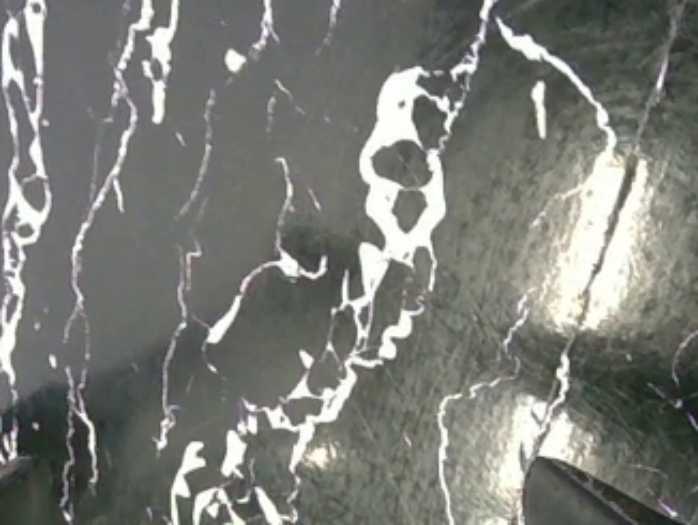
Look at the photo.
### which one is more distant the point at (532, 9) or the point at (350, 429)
The point at (350, 429)

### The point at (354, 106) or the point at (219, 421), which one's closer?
The point at (354, 106)

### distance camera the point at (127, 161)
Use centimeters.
26 cm

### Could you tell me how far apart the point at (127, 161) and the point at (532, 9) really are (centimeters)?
14 cm

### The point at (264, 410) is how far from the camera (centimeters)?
23 cm

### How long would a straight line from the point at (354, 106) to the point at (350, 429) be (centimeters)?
8 cm

